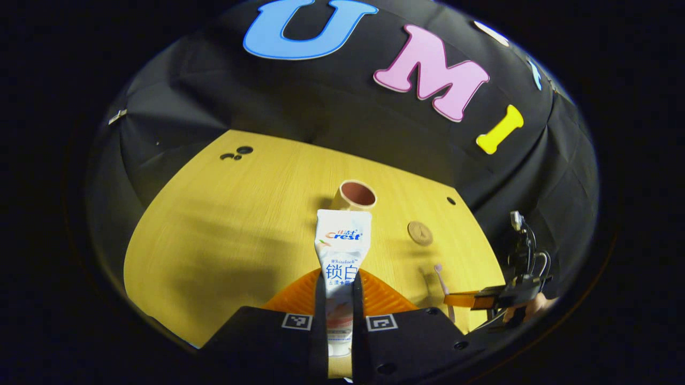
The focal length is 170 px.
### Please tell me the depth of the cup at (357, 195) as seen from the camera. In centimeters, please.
about 34.5 cm

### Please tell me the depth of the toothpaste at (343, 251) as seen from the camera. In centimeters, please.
about 13.0 cm

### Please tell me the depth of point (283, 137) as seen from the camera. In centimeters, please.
about 54.0 cm

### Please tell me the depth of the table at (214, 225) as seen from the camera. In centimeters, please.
about 25.0 cm

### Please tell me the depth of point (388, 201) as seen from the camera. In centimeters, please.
about 48.5 cm

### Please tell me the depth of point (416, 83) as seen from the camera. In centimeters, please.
about 34.8 cm

